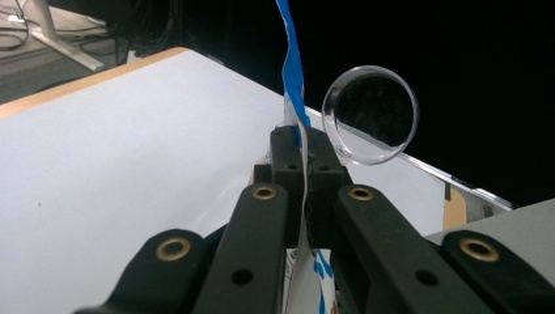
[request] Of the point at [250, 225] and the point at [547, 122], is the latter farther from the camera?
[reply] yes
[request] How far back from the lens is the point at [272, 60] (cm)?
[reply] 130.5 centimetres
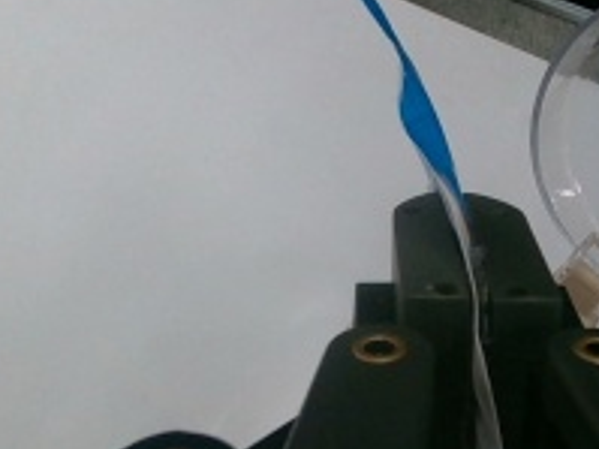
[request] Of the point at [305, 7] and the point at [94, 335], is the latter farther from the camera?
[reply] no
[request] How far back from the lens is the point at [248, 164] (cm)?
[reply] 30.9 centimetres
